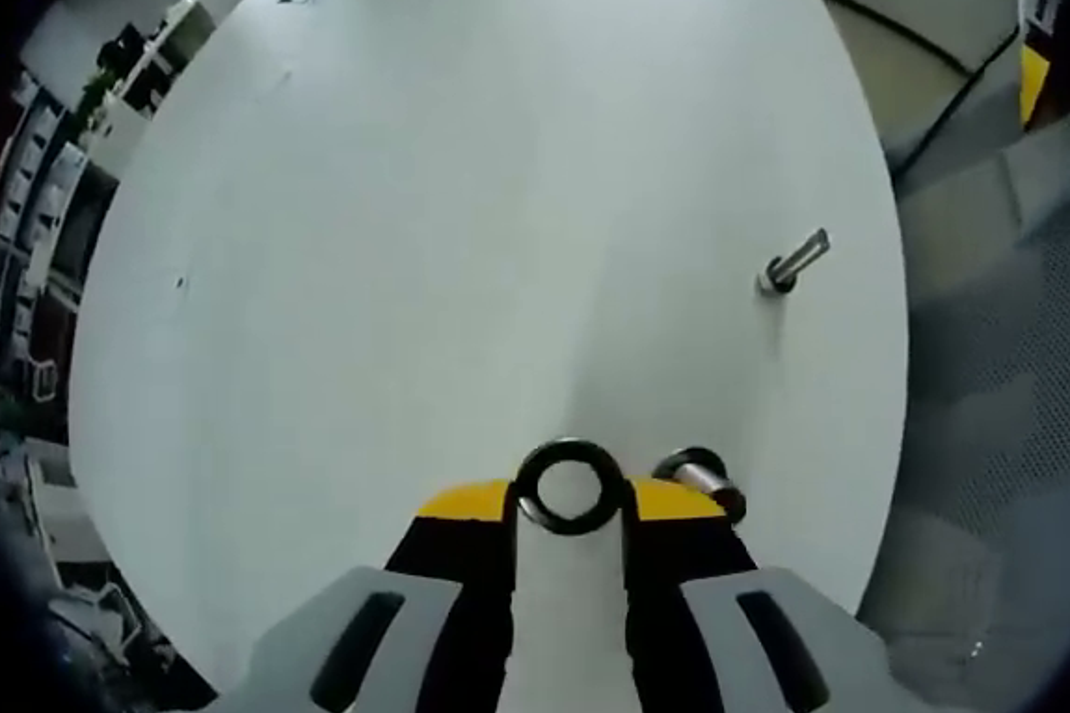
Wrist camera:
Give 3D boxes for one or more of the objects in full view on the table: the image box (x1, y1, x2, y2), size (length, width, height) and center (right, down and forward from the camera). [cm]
1. silver metal cylinder: [769, 229, 830, 285]; [1.0, 0.9, 6.5]; [12.1, -4.0, 15.6] cm
2. small metal peg: [757, 229, 830, 296]; [1.8, 1.1, 6.5]; [12.2, -3.8, 15.5] cm

